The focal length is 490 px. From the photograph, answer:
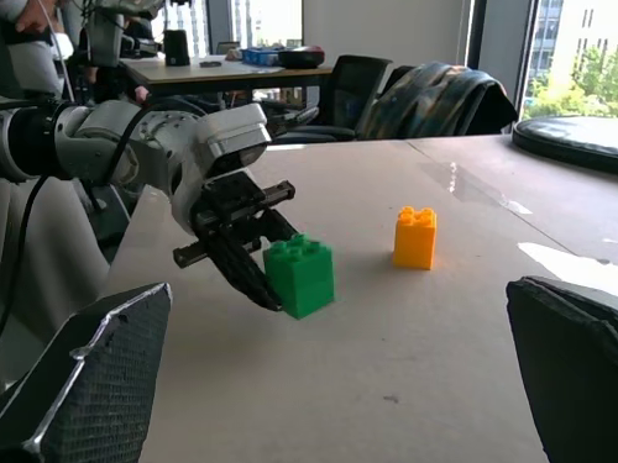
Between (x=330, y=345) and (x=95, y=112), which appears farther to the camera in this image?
(x=95, y=112)

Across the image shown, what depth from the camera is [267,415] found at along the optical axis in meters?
0.25

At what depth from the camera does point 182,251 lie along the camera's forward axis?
32.8cm

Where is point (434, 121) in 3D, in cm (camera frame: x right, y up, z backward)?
(26.5, 23.4, -104.7)

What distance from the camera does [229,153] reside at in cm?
32.4

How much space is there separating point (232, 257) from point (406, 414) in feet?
0.47

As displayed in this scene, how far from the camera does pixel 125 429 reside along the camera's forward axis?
0.248 ft

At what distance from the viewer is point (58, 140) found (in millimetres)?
379

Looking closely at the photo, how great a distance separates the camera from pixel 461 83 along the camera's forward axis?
104.2 centimetres

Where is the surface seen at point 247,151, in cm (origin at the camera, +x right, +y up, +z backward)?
(-4.2, 5.5, -33.6)

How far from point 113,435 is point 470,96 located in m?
1.06

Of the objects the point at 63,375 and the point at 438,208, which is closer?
the point at 63,375

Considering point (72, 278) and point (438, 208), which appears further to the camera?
point (72, 278)

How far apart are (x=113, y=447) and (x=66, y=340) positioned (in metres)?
0.02

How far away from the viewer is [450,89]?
1.06 metres

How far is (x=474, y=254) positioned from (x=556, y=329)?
350 mm

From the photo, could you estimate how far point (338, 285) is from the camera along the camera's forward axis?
0.37 meters

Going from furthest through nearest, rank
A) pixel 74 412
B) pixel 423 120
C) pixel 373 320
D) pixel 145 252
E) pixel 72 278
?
pixel 423 120
pixel 72 278
pixel 145 252
pixel 373 320
pixel 74 412

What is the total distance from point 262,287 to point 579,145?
57.5cm

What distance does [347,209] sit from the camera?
516mm

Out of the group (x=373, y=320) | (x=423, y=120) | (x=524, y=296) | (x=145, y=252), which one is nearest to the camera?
(x=524, y=296)

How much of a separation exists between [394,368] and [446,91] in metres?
0.90

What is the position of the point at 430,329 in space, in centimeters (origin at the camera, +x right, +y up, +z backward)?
(7.9, -6.4, -31.8)
